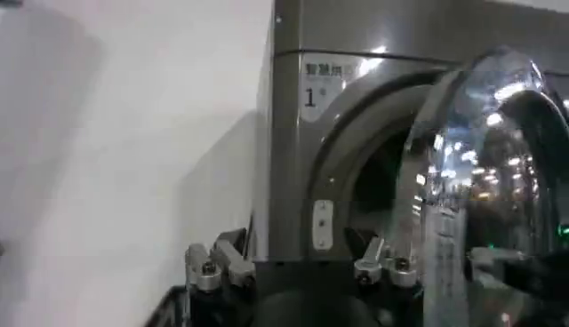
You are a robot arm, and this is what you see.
- In this picture, how far from the camera is pixel (x=79, y=314)?
- 1.14 metres
- Let me know whether pixel (x=68, y=147) is farther from the camera than 2 metres.
- No
- depth from camera for pixel (x=220, y=83)
- 1.29 metres
- I want to know how far pixel (x=86, y=229) is from the camera.
- 1.17 metres
- Tell me the distance between the camera and pixel (x=172, y=99).
- 1.25 metres
